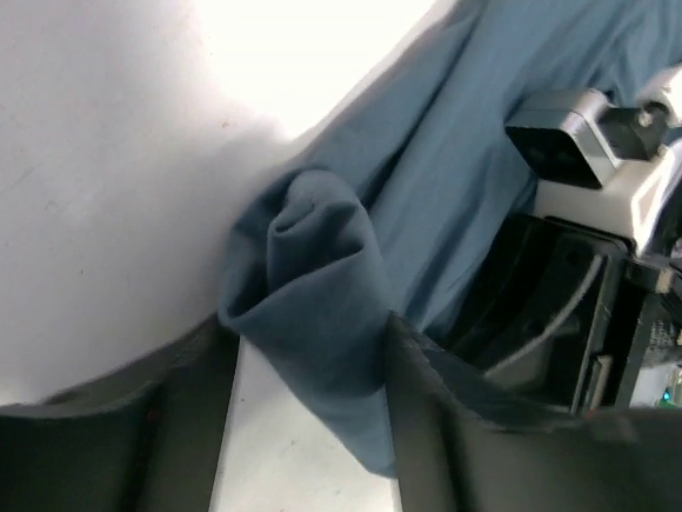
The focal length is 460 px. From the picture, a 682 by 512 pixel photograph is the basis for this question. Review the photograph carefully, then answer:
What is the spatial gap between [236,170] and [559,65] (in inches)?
6.88

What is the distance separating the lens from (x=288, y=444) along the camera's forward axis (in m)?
0.19

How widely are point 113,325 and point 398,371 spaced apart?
0.08 meters

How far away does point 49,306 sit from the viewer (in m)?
0.11

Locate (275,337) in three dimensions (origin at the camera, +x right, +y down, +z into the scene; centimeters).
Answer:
(-1.8, 2.2, 12.4)

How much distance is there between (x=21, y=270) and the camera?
0.11 meters

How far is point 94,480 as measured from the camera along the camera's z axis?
0.06 m

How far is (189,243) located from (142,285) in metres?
0.02

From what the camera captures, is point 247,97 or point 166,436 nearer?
point 166,436

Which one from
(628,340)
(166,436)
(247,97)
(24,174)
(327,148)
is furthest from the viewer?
(628,340)

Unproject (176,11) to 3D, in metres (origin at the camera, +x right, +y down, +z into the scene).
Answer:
(-0.041, -0.062, 0.115)

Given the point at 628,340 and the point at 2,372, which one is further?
the point at 628,340

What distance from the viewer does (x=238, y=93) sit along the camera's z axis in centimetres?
13.2

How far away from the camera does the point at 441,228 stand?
203 mm

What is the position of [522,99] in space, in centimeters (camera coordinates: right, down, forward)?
(8.5, -7.3, 21.6)

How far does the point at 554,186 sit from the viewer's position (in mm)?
230

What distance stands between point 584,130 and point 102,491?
20.3 cm

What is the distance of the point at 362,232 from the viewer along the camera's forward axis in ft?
0.43

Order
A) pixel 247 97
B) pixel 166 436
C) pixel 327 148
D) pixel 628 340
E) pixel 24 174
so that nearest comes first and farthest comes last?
1. pixel 166 436
2. pixel 24 174
3. pixel 247 97
4. pixel 327 148
5. pixel 628 340

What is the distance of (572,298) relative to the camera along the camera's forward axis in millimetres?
190

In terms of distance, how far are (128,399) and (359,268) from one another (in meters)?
0.07

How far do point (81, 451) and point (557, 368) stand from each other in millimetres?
202
